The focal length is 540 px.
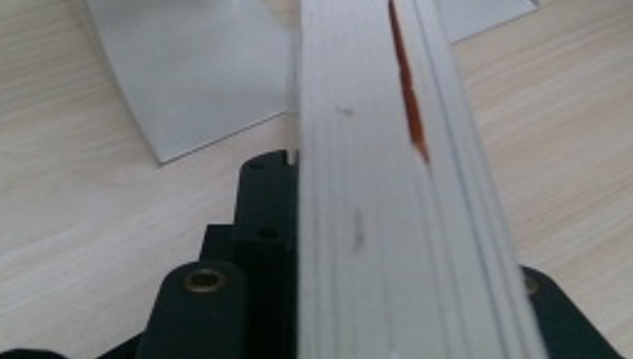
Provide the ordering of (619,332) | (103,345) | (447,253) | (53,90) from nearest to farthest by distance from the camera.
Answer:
(447,253)
(103,345)
(619,332)
(53,90)

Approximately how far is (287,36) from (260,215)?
0.598 feet

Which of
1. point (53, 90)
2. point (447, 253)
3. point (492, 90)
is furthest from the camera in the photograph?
point (492, 90)

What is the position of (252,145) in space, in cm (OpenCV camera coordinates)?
(-2.7, -1.4, 22.8)

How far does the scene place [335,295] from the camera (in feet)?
0.206

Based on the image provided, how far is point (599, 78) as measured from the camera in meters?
0.271

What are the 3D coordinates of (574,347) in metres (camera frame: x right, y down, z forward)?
(0.032, 0.021, 0.070)

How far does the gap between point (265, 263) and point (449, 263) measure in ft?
0.112

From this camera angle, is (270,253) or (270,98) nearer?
(270,253)

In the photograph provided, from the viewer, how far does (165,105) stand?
0.232 m

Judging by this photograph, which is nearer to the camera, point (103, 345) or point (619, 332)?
point (103, 345)

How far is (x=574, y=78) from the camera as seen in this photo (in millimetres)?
269

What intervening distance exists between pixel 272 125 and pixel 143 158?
56 millimetres

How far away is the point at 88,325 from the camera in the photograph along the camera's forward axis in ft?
0.595

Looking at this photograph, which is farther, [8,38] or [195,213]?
[8,38]

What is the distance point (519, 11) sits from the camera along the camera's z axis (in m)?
0.289

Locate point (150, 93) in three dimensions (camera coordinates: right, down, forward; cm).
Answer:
(-7.4, -3.8, 23.5)

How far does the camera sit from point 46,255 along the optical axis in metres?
0.192

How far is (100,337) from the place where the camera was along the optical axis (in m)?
0.179

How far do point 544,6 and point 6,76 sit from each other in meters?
0.272

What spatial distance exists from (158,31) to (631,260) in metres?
0.227

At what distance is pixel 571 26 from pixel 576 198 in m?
0.108

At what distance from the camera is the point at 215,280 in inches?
3.26
